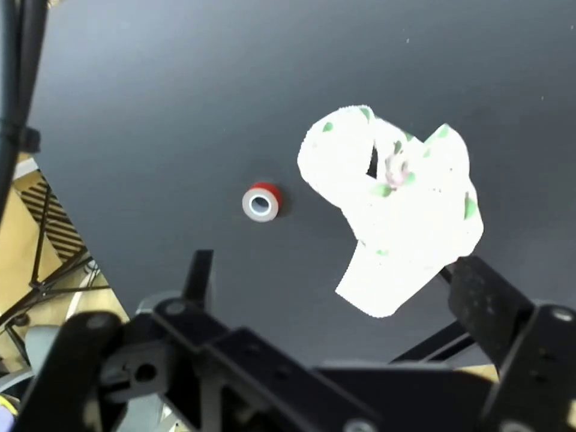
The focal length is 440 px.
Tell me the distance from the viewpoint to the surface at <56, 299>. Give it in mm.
approx. 1779 mm

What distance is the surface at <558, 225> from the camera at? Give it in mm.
approx. 579 mm

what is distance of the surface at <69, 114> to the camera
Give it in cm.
approx. 63.4 cm

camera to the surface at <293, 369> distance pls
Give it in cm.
approx. 8.7 cm

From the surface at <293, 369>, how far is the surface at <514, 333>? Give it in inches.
approx. 3.0 in

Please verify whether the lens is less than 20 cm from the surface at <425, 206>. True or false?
false

